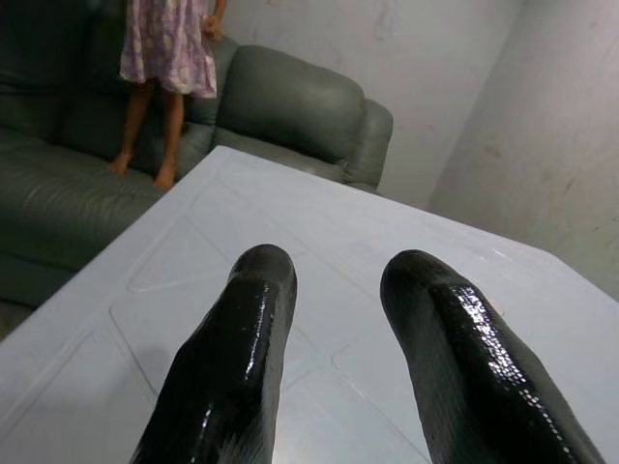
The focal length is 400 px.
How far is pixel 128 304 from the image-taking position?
0.828 ft

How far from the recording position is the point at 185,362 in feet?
0.204

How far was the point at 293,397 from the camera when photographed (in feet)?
0.753

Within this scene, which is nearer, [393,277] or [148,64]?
[393,277]

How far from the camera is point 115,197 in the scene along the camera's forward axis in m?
1.024

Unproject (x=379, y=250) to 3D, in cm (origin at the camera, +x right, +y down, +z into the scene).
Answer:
(8.7, 2.6, 52.3)

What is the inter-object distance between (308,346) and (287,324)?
0.663 ft

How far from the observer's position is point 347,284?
391 millimetres

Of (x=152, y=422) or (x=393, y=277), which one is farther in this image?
(x=393, y=277)

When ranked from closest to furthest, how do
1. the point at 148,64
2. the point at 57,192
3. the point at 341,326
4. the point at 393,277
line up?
the point at 393,277 → the point at 341,326 → the point at 57,192 → the point at 148,64

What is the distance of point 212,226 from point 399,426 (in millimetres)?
263

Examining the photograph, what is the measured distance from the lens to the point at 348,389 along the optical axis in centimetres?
25.3

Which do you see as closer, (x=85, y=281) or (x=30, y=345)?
(x=30, y=345)

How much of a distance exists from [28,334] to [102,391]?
5.4cm

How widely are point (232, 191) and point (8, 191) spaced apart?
2.394 ft

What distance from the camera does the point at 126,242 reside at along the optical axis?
0.321m

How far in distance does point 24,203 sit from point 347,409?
1.005 m

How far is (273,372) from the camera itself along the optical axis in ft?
0.222

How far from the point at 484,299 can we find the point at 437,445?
0.028 meters

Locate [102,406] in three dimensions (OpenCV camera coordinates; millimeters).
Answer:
(-100, 82, 181)

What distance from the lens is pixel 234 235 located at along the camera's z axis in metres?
0.408

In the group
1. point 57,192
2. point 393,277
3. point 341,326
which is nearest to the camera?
point 393,277

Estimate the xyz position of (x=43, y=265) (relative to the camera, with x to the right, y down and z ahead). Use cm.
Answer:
(-69.9, 8.8, 99.4)
